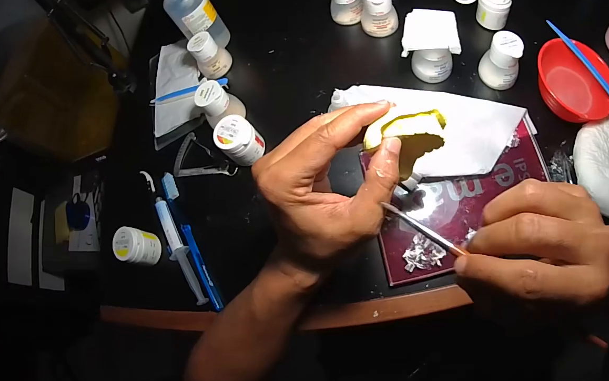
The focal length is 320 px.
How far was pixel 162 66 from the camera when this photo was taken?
47.2cm

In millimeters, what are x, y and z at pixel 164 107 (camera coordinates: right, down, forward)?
(-215, -118, 444)

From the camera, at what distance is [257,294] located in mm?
249

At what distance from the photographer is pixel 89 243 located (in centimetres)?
68.6

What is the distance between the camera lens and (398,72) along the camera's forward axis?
0.413m

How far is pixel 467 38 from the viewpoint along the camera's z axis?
14.17 inches

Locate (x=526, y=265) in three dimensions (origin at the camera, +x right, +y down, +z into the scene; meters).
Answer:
(0.102, 0.038, 0.122)

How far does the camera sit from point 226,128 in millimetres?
343

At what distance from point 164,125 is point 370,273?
0.344 meters

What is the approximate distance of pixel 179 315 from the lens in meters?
0.323

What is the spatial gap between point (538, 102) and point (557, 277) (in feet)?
0.928

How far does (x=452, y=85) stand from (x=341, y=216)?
25.5 centimetres

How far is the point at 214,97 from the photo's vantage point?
0.353 meters

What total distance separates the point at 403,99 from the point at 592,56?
251mm

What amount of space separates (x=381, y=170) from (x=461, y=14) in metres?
0.330

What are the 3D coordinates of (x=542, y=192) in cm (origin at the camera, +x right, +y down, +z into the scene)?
(12.0, 0.4, 13.2)

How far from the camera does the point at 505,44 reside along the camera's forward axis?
271 millimetres

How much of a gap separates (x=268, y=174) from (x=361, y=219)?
64 mm
